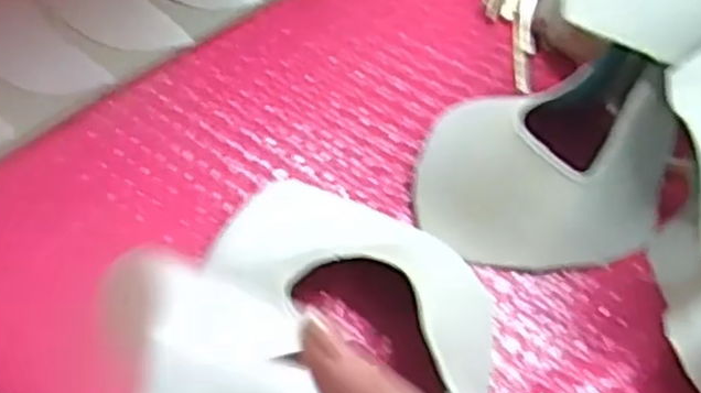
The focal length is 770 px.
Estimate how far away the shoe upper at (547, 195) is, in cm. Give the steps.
Endpoints: (417, 159), (670, 159)
Physical size: about 17.3 cm
Size in pixels = 670 - 417 = 253 px
Depth = focal length * physical size / size in pixels = 770 * 17.3 / 253 = 52.7 cm
